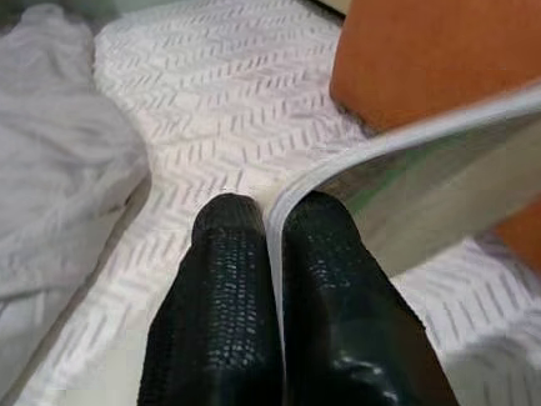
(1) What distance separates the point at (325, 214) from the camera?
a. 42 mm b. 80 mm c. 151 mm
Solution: b
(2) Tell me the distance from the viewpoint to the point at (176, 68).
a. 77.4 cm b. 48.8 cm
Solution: a
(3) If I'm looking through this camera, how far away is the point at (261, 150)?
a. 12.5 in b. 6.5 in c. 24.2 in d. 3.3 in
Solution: c
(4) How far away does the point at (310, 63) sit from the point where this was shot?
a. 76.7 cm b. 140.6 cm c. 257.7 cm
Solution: a
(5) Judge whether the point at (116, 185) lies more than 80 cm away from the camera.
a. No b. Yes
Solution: a
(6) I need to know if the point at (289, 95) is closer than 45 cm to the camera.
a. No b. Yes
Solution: a
